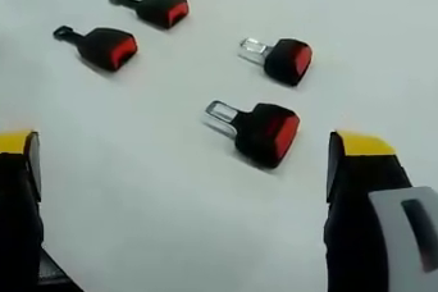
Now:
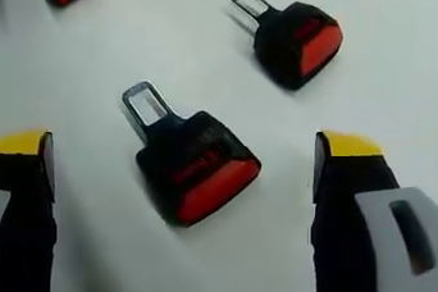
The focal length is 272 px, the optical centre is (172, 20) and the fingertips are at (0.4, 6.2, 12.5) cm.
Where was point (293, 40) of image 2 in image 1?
[289, 58]
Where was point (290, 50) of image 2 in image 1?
[289, 63]
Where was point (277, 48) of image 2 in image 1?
[281, 62]
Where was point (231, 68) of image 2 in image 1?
[255, 84]
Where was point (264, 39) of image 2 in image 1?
[269, 62]
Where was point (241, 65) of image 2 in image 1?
[258, 82]
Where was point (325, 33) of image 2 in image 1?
[303, 51]
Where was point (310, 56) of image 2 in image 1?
[300, 64]
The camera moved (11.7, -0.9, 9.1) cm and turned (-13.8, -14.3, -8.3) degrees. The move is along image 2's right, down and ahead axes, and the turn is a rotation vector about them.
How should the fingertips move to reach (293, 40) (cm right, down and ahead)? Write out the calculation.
Same point in image 1: (289, 58)
Lens distortion: too large to triangulate
Depth by eye: about 15.1 cm
Right of the camera: about 7.3 cm
Down from the camera: about 1.2 cm
From the fingertips = (right, down, depth) - fingertips = (7.3, 1.2, 15.1) - (0.4, 6.2, 12.5) = (6.9, -5.0, 2.6) cm
Would closing now pinch that exact spot? no
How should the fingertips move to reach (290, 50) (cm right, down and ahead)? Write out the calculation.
Same point in image 1: (289, 63)
Lens distortion: too large to triangulate
Depth by eye: about 14.9 cm
Right of the camera: about 6.9 cm
Down from the camera: about 1.8 cm
From the fingertips = (right, down, depth) - fingertips = (6.9, 1.8, 14.9) - (0.4, 6.2, 12.5) = (6.5, -4.4, 2.4) cm
Would closing now pinch that exact spot? no
